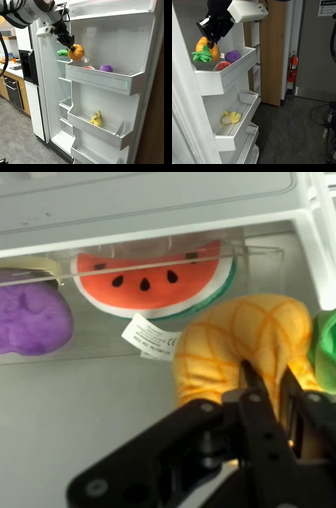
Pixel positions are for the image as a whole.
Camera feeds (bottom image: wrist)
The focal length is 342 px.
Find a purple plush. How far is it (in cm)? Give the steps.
Pixel: (16, 316)
Edge pixels: (10, 285), (19, 353)
Apparent size = sqrt((19 - 10)^2 + (353 - 285)^2) = 69 px
Real size ≈ 5.3 cm
Distance from the camera = focal length * real size / apparent size = 342 * 5.3 / 69 = 26.3 cm
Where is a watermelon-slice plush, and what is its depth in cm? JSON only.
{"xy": [151, 286], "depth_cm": 27.2}
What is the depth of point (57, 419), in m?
0.314
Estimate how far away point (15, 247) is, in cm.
21.4
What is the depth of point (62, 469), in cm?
28.8
